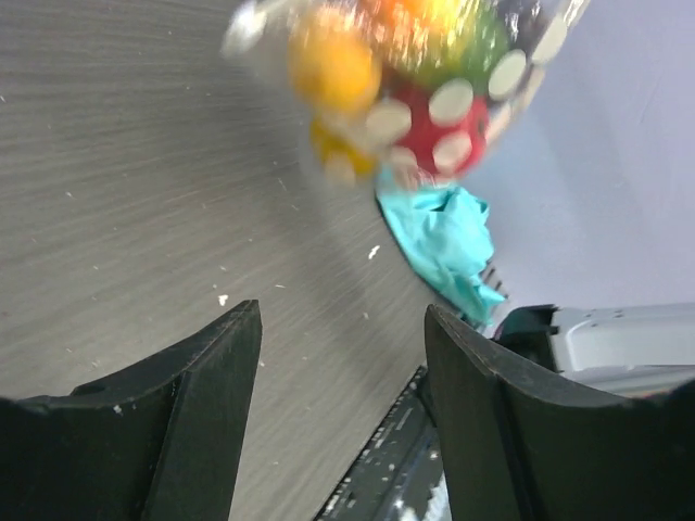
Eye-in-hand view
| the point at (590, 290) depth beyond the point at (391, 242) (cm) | 17 |
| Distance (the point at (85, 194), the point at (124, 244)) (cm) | 4 |
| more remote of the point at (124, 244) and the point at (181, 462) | point at (124, 244) |
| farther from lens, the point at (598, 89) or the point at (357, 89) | point at (598, 89) |
